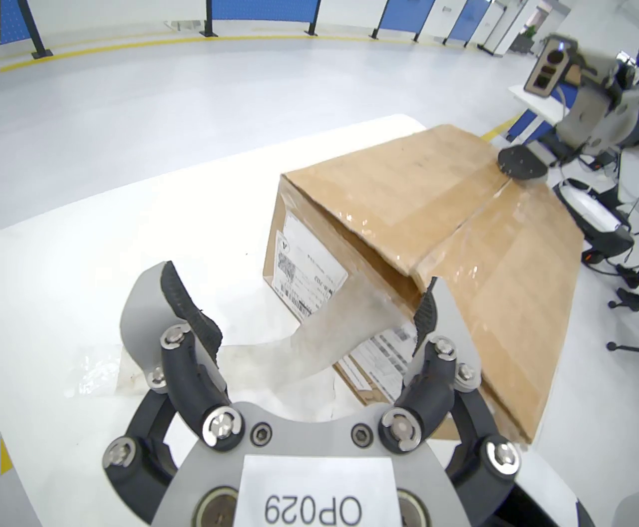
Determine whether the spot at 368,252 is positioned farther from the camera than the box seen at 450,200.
No
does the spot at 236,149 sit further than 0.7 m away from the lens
Yes
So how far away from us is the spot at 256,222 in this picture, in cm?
Around 36.2 cm
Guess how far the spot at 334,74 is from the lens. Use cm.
Around 236.4 cm
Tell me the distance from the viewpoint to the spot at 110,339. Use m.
Around 0.241 m
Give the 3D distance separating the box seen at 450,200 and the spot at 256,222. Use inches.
Around 10.0 in
